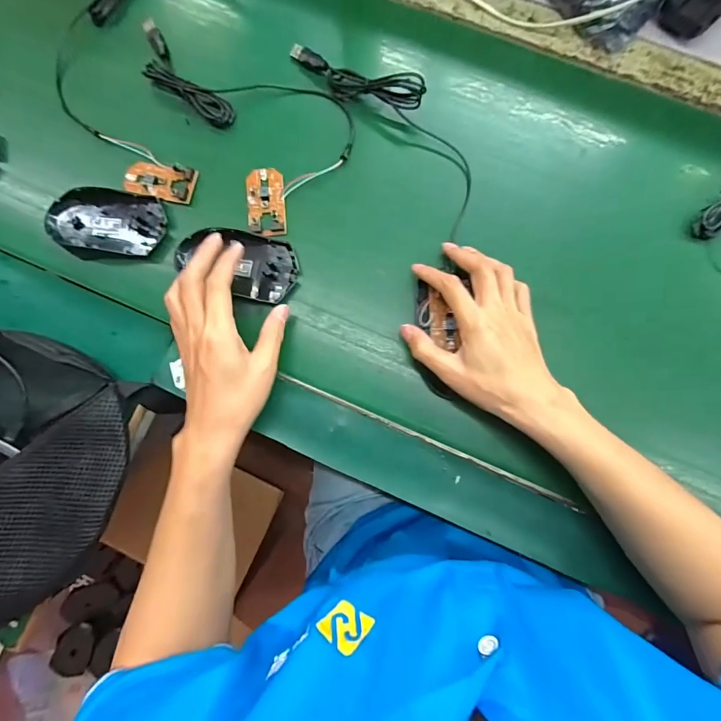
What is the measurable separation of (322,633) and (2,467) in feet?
0.97

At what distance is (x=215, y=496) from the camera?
0.30 metres

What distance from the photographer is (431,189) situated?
38.1 centimetres

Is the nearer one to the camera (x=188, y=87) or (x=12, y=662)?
(x=188, y=87)

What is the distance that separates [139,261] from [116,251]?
0.91 inches

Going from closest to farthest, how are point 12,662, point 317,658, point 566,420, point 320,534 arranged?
point 317,658, point 566,420, point 320,534, point 12,662

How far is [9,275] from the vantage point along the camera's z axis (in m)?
0.38

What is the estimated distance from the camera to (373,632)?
0.21 meters

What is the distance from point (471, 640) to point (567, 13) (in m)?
0.54

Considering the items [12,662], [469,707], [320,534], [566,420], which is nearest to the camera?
[469,707]

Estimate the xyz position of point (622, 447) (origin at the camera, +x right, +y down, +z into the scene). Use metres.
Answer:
(0.199, 0.065, 0.295)

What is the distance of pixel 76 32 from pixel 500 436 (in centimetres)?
59.8

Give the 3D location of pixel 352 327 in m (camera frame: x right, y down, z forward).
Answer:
(-0.007, -0.032, 0.365)

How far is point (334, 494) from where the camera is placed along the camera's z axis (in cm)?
54.2

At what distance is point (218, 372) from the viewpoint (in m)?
0.29

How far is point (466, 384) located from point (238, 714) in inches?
9.09

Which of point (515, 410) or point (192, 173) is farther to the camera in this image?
point (192, 173)

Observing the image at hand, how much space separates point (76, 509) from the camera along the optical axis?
0.33m

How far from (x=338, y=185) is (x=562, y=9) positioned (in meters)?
0.29

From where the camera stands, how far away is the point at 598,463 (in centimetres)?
28.1

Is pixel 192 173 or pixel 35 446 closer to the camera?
pixel 35 446

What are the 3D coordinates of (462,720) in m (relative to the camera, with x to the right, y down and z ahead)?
(0.044, 0.153, 0.174)

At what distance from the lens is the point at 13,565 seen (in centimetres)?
33.0
